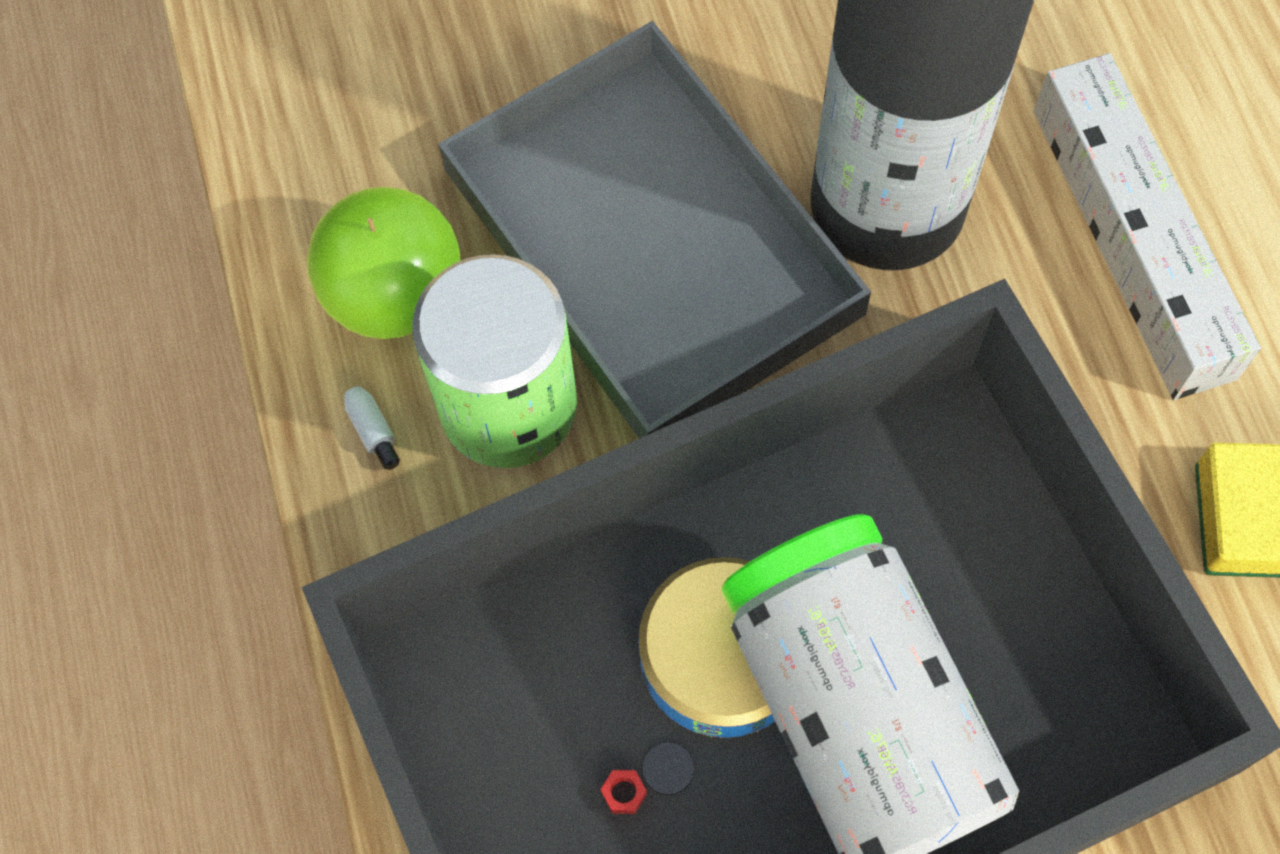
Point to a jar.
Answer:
(866, 693)

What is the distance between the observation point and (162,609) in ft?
5.258

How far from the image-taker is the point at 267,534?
1.627 meters

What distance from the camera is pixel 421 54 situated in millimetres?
1028

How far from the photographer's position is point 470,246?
980mm

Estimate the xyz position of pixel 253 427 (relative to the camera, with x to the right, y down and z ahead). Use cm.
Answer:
(-36.8, 0.0, 166.8)

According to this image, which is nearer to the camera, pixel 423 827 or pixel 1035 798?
pixel 423 827

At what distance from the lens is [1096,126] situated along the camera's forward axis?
3.120 feet

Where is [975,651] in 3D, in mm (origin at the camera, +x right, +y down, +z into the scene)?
(170, 113, 885)

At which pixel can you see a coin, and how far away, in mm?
[668, 768], 864 mm

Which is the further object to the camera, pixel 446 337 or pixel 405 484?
pixel 405 484

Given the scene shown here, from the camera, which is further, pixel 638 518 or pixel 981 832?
pixel 638 518

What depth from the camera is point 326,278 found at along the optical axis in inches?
35.68

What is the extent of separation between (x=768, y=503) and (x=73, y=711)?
0.896 meters

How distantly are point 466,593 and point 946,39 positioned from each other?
0.366 meters

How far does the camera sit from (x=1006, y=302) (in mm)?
877

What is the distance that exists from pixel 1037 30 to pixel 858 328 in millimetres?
223

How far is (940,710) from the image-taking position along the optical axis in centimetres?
76.5

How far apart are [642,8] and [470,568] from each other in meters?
0.368
